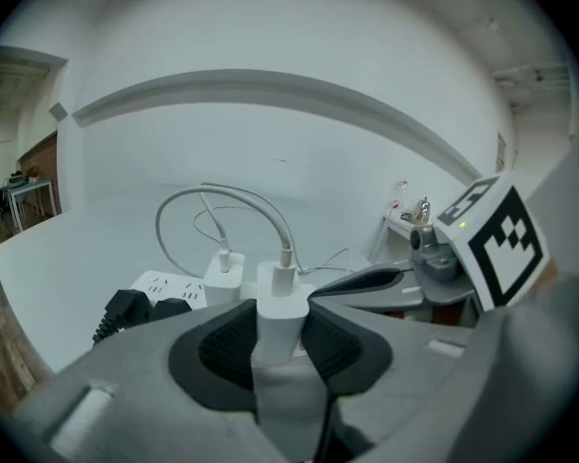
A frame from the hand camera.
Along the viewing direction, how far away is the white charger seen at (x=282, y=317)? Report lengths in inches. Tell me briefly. Somewhere near 3.3 inches.
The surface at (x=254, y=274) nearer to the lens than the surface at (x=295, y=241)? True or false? True
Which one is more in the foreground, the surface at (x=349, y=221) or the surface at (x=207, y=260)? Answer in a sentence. The surface at (x=207, y=260) sits closer.
